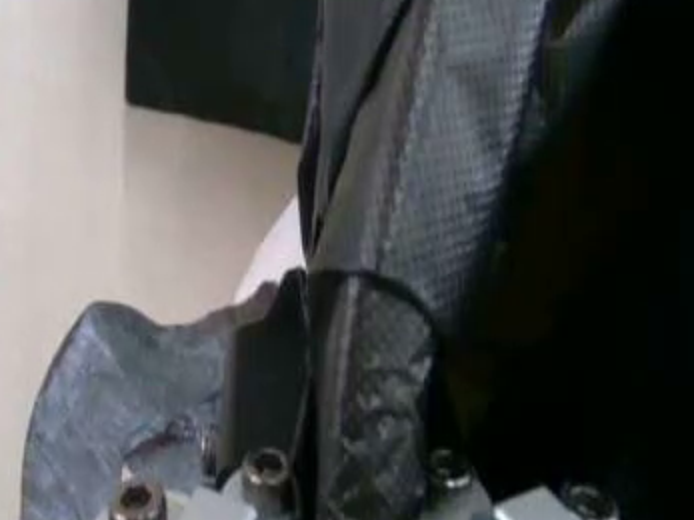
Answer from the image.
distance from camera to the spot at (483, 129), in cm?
9.6 centimeters

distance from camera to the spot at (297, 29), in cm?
34.2 centimeters

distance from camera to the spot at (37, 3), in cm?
32.6 centimeters

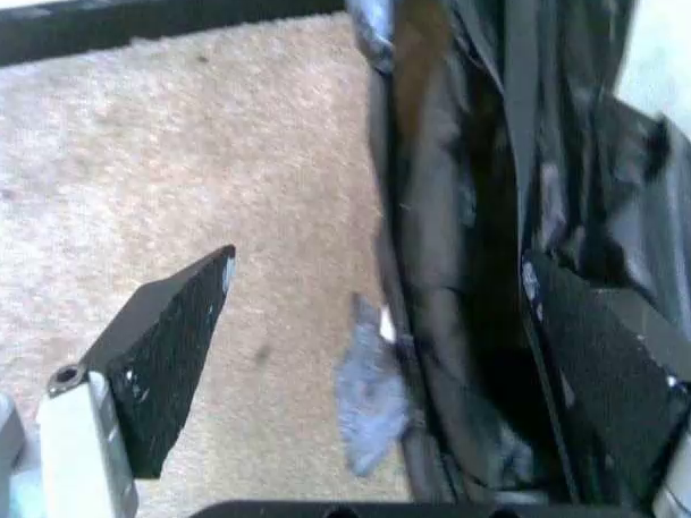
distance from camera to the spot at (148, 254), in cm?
39.6 centimeters

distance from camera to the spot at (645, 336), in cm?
7.9 centimeters

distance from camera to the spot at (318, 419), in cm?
36.5 centimeters

